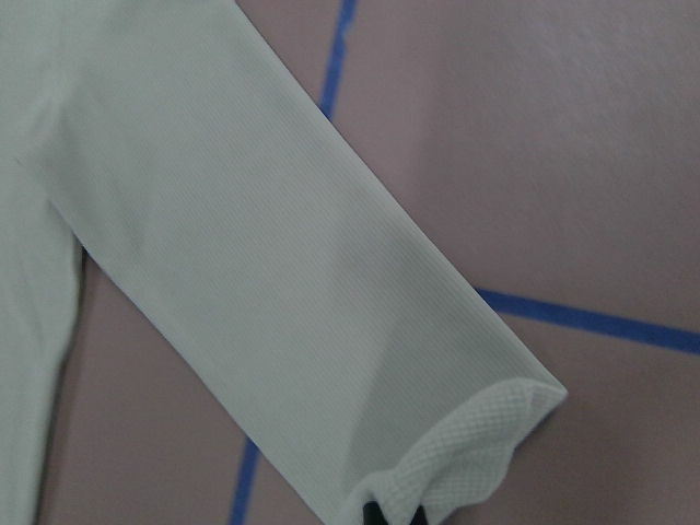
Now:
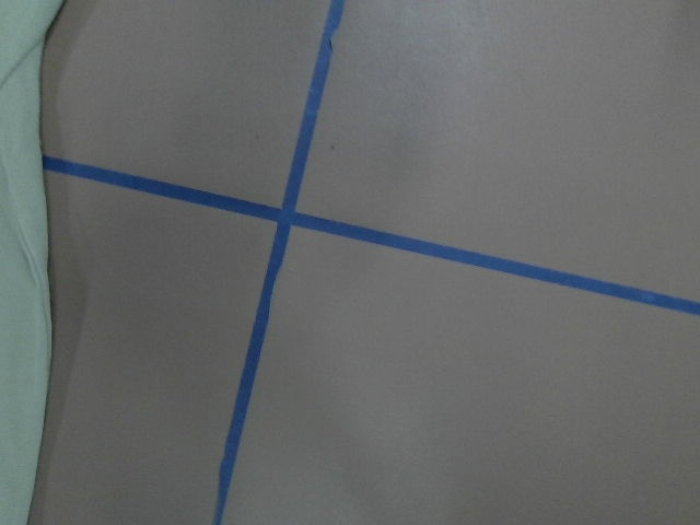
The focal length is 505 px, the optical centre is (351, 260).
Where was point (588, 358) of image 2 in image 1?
out of view
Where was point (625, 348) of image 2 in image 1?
out of view
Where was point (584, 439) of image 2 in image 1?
out of view
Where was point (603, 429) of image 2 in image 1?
out of view
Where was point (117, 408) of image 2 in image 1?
out of view
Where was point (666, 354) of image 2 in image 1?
out of view
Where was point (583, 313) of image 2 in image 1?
out of view
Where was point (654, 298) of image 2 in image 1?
out of view
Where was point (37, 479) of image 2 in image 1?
out of view
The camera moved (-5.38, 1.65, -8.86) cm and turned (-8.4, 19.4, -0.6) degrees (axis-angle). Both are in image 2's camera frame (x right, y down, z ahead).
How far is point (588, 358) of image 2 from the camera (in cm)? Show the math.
Same point in image 1: out of view, so can't triangulate
Estimated depth ≈ 38.6 cm
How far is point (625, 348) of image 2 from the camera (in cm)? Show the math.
Same point in image 1: out of view, so can't triangulate
Estimated depth ≈ 38.7 cm
